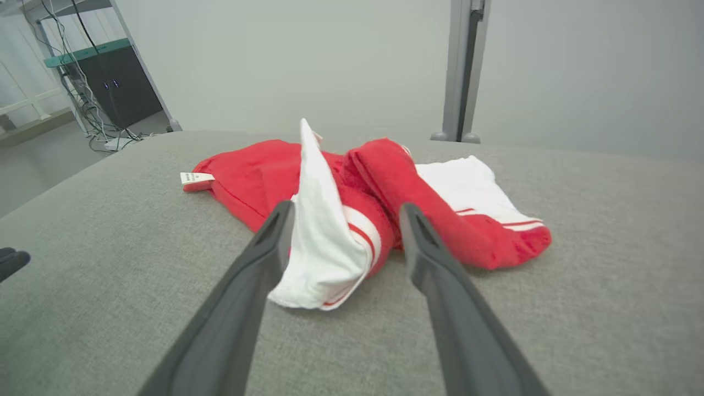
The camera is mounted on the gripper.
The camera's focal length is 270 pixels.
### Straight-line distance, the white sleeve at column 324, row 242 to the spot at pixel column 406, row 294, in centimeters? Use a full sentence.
The estimated distance from the spot at pixel column 406, row 294 to the white sleeve at column 324, row 242 is 6.6cm.

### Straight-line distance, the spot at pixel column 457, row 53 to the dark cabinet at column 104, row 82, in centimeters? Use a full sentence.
The estimated distance from the dark cabinet at column 104, row 82 to the spot at pixel column 457, row 53 is 193.5cm.

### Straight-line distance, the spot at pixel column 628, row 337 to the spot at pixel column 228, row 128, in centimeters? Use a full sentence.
The estimated distance from the spot at pixel column 228, row 128 to the spot at pixel column 628, row 337 is 102.5cm.

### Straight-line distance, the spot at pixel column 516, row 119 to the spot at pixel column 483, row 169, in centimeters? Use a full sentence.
The estimated distance from the spot at pixel column 483, row 169 to the spot at pixel column 516, row 119 is 38.7cm.

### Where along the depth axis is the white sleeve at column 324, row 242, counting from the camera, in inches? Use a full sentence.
Measured from the camera, the white sleeve at column 324, row 242 is 6.5in away.

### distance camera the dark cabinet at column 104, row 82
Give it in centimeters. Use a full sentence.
The camera is separated from the dark cabinet at column 104, row 82 by 149.9cm.

